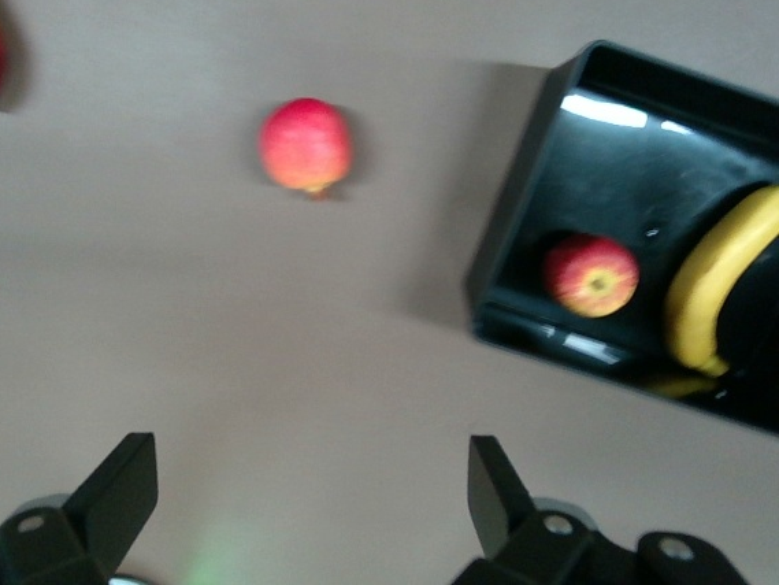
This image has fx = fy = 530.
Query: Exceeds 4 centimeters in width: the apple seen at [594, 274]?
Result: yes
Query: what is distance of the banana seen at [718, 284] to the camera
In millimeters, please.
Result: It's 468 millimeters away.
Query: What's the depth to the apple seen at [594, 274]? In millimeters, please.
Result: Depth: 445 millimeters.
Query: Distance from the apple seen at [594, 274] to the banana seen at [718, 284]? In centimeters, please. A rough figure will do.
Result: Straight line: 12 centimeters.
